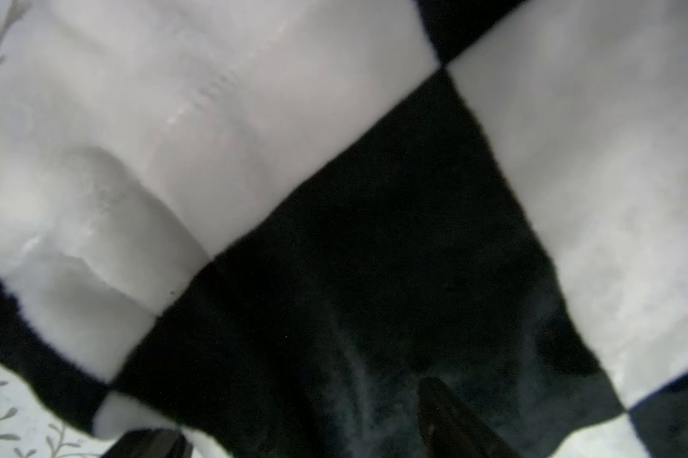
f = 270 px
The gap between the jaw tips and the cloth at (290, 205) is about 6.1 centimeters.
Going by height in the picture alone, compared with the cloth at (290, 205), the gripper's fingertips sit lower.
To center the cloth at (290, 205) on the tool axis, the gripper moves 0.5 centimeters left and 5.7 centimeters up.
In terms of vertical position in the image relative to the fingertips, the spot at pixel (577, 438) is further down.
